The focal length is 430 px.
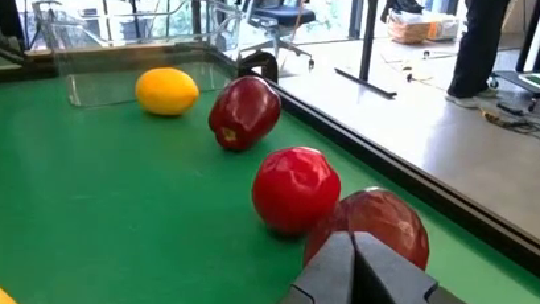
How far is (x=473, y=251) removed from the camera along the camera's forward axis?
1.071 feet

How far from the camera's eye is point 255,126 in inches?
17.79

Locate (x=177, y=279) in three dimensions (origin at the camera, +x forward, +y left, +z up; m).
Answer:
(0.299, 0.063, -0.088)

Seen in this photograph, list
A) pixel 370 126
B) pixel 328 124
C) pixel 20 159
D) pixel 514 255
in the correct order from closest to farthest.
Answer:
1. pixel 514 255
2. pixel 20 159
3. pixel 328 124
4. pixel 370 126

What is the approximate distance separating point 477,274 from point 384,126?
8.471ft

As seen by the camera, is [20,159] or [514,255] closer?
[514,255]

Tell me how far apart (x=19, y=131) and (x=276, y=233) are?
336 millimetres

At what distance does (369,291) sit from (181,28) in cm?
73.4

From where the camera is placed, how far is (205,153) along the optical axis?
0.47 meters

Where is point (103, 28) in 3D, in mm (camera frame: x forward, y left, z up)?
(675, 245, 183)

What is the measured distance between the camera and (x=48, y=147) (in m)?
0.47

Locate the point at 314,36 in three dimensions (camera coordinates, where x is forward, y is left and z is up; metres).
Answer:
(4.616, -0.494, 1.235)

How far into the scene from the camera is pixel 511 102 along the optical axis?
3.25 metres

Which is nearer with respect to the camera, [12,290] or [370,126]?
[12,290]

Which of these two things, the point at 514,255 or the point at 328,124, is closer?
the point at 514,255

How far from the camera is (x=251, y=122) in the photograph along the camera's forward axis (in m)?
0.45

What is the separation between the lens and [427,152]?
8.109 ft

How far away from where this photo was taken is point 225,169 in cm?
43.7

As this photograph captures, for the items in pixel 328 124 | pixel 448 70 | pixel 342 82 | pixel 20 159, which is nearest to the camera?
pixel 20 159

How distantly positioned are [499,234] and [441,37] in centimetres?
533.9

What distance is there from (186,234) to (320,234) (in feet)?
0.44

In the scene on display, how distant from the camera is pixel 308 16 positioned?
11.867 feet

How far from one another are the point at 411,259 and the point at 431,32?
5241mm
